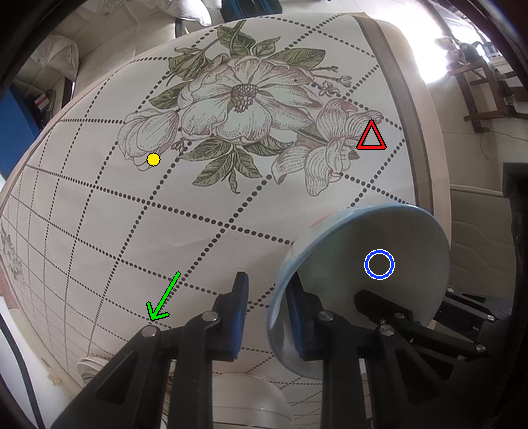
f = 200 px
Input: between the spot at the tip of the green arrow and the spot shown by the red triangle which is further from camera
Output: the spot at the tip of the green arrow
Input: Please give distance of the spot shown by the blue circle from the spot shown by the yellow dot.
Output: 0.19 metres
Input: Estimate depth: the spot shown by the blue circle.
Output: 0.14 metres
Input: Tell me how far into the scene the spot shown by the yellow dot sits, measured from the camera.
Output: 0.13 metres
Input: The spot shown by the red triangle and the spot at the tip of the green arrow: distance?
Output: 0.25 metres
